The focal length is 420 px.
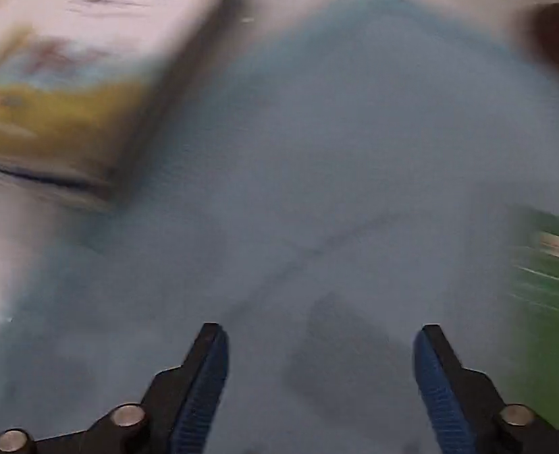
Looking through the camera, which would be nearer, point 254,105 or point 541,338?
point 541,338

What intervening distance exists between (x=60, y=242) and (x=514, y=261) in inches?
8.86

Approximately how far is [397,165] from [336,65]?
81mm

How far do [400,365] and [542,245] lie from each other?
3.61 inches

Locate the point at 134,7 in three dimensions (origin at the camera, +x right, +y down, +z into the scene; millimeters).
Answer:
(-100, -147, 240)

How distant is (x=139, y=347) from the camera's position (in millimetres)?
168

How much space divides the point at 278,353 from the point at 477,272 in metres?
0.094

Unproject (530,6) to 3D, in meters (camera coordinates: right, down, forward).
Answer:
(0.220, -0.199, 0.283)

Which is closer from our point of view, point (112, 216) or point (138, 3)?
point (112, 216)

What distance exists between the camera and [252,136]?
21.6 cm

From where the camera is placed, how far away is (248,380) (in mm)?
158

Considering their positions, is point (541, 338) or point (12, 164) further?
point (12, 164)

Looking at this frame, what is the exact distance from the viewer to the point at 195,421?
0.083 metres

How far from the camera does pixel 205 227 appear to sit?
0.631 ft

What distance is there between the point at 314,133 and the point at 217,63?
8.9 centimetres

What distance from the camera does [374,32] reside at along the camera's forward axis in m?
0.253

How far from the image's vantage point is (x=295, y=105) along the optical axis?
0.224 metres

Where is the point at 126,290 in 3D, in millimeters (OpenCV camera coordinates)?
(-70, 29, 181)

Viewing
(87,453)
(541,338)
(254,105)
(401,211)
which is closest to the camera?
(87,453)

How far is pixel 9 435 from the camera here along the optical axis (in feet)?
0.215

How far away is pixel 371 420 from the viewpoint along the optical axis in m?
0.146

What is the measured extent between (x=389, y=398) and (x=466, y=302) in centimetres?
5.3

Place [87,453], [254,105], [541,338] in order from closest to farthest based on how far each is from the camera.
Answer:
[87,453], [541,338], [254,105]
